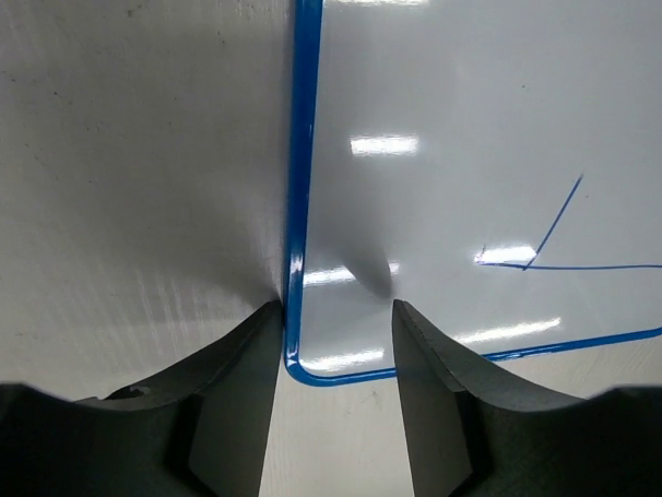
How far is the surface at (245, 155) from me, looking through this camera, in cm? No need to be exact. 11
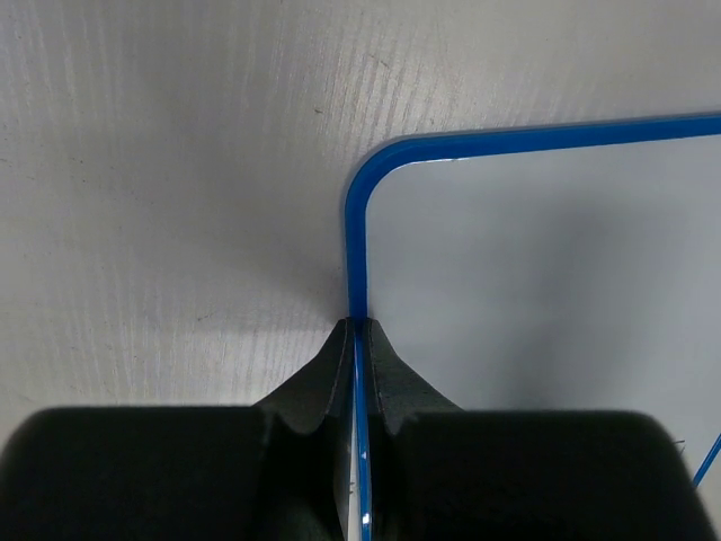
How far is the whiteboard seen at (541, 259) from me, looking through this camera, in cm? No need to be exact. 15
